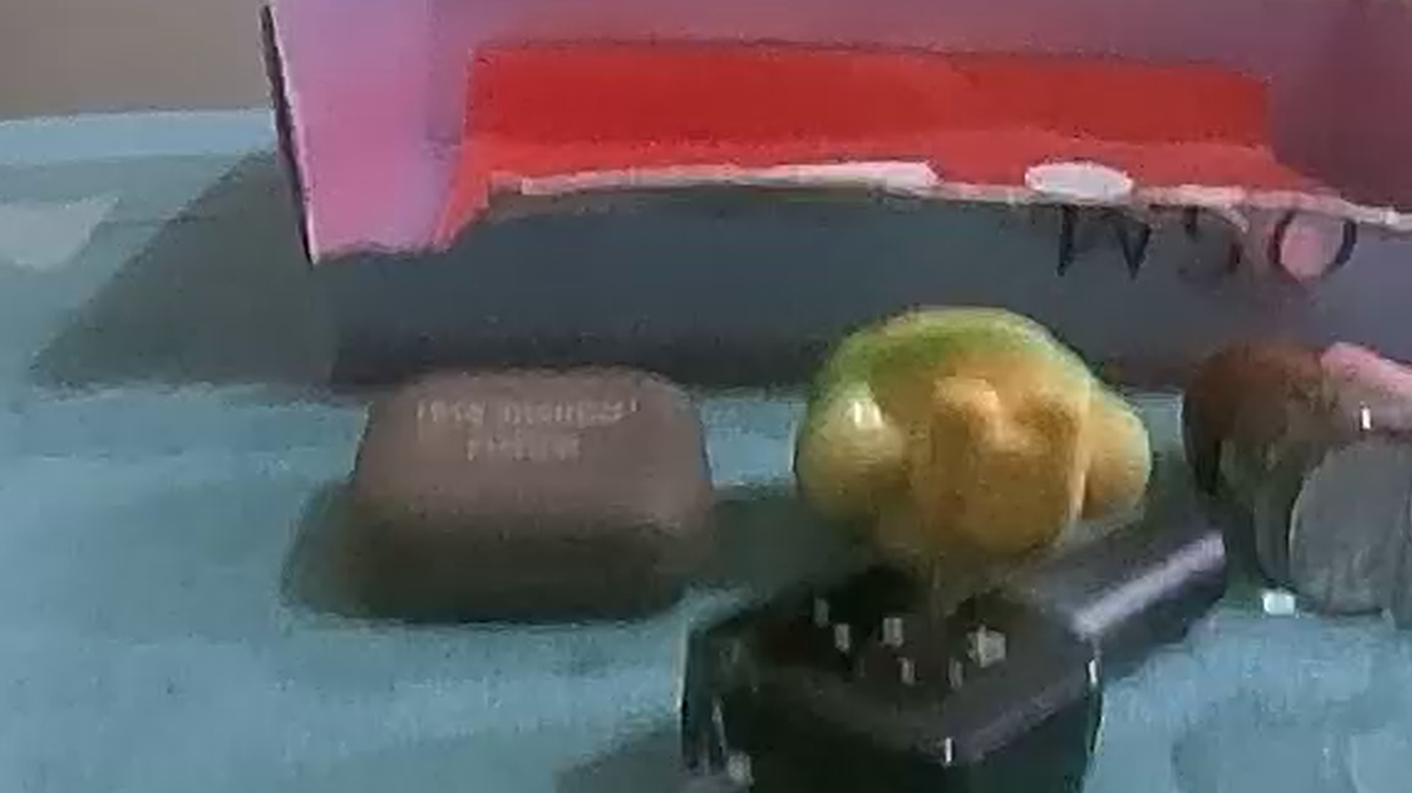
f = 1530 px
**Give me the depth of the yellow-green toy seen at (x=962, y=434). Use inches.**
7 inches

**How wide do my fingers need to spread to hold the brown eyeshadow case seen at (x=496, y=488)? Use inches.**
2 inches

